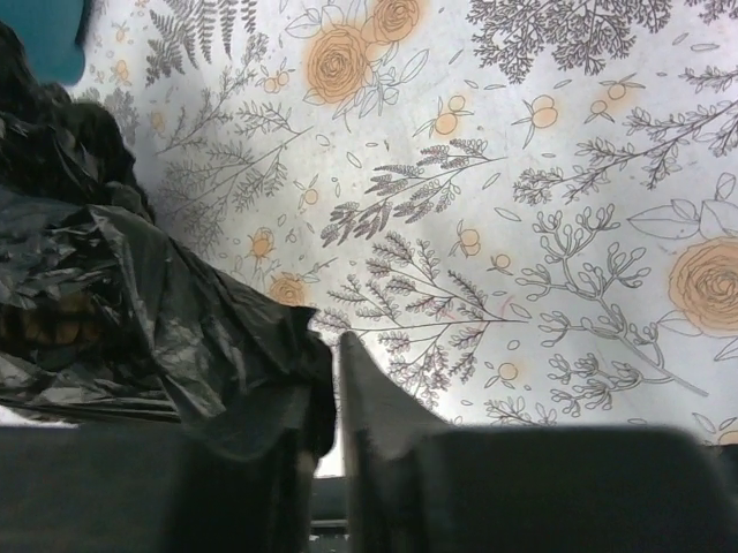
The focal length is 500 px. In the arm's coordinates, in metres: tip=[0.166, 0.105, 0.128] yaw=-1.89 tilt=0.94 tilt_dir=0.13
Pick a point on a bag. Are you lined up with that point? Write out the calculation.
Bag: pixel (28, 302)
Where the gripper would land if lowered straight down: (458, 303)
Gap right in the image ~ -0.109 m
Gap up in the image ~ 0.009 m
Image right, in the arm's axes = (cos(yaw), sin(yaw)) = (cos(-1.89), sin(-1.89)) = (-0.314, -0.949)
Image up, in the arm's axes = (-sin(yaw), cos(yaw)) = (0.949, -0.314)
Move = gap right * image right + gap up * image up = -0.109 * (-0.314, -0.949) + 0.009 * (0.949, -0.314) = (0.043, 0.101) m
New position = tip + move = (0.166, 0.105) + (0.043, 0.101) = (0.209, 0.206) m
Length of the move = sqrt(0.043**2 + 0.101**2) = 0.110 m
Lined up (within 0.02 m)? 0.110 >= 0.02, so no
